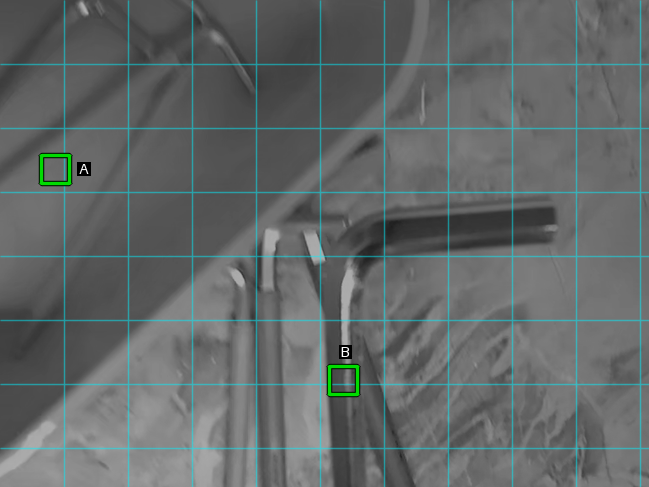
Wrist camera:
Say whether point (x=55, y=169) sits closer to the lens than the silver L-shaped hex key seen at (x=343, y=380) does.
no
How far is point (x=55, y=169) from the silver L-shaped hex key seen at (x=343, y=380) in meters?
0.180
